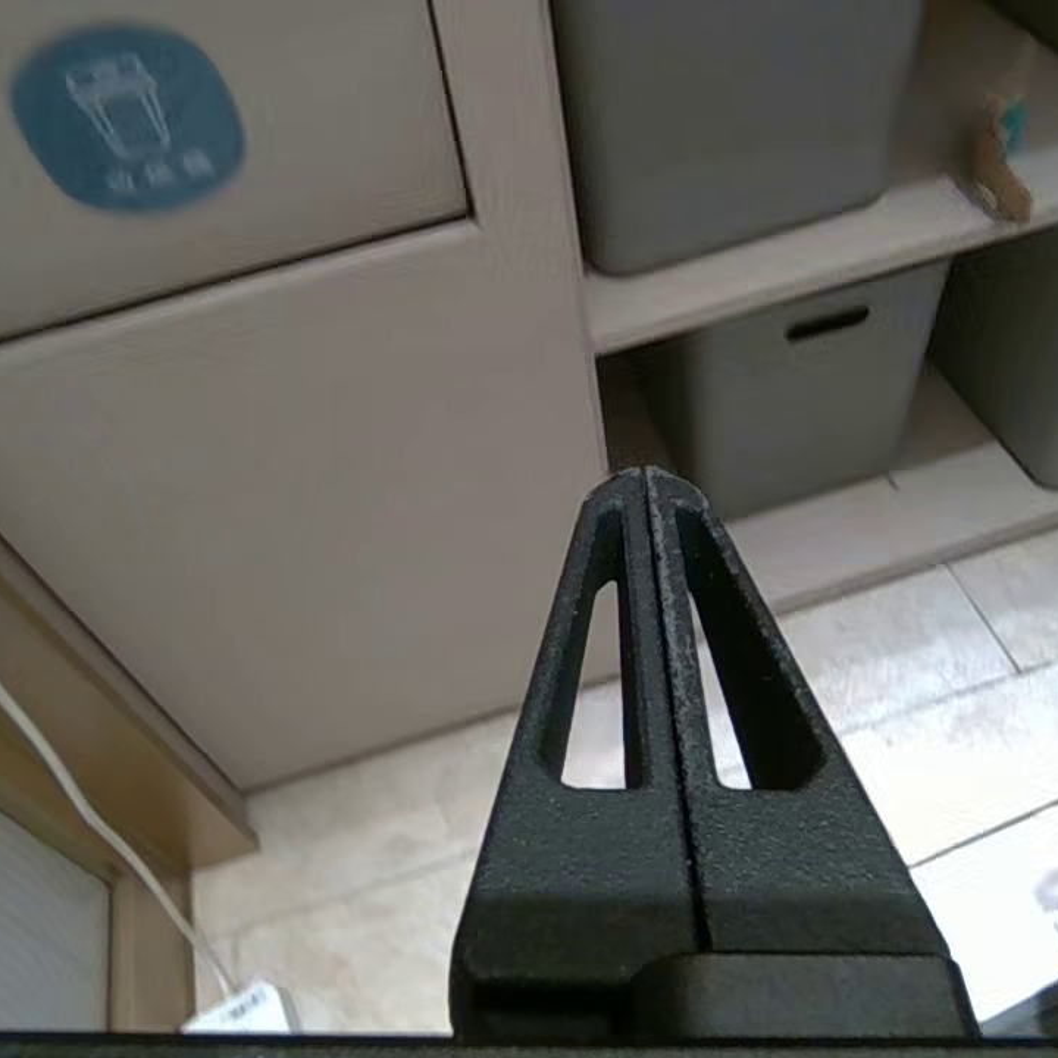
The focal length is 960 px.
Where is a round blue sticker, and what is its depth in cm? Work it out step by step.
Location: (125, 112)
Endpoints: (39, 162), (218, 72)
Size in the image = √((218 − 39)² + (162 − 72)²) = 200 px
Physical size ≈ 10.4 cm
Depth = focal length × physical size / size in the image = 960 × 10.4 / 200 = 49.9 cm
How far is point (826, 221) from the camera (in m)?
0.727
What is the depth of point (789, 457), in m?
1.004
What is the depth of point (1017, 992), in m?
0.576
